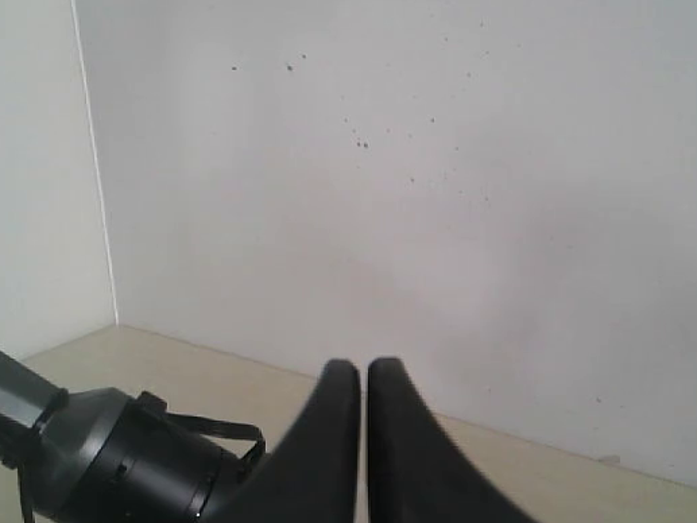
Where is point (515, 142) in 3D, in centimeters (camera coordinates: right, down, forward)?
(17.1, -12.2, 66.9)

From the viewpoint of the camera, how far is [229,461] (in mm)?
358

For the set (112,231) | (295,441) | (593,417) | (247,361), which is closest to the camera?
(295,441)

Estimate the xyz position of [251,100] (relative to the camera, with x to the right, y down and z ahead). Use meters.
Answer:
(-0.128, -0.213, 0.872)

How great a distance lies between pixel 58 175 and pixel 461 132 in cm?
65.1

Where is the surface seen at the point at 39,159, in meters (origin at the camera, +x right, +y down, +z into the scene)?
(-0.457, -0.152, 1.002)

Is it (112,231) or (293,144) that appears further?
(112,231)

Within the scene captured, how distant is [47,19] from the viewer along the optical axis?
974 mm

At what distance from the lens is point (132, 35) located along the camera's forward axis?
3.203 ft

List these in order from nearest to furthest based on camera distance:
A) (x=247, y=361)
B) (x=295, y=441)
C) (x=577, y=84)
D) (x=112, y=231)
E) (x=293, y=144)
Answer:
(x=295, y=441), (x=577, y=84), (x=293, y=144), (x=247, y=361), (x=112, y=231)

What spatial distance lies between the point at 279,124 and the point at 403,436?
31.40 inches

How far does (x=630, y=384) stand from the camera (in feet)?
2.204

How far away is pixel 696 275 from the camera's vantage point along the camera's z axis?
60.1cm

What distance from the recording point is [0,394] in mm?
336

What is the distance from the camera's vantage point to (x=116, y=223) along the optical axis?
1.139m

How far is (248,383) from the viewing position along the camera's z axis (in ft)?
3.077

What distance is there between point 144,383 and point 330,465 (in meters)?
0.931

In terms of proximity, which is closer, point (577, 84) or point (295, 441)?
point (295, 441)

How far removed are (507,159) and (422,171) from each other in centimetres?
10.4

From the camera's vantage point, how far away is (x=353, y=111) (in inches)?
30.69

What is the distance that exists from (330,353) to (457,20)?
1.540 ft

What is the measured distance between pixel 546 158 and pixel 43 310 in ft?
2.619
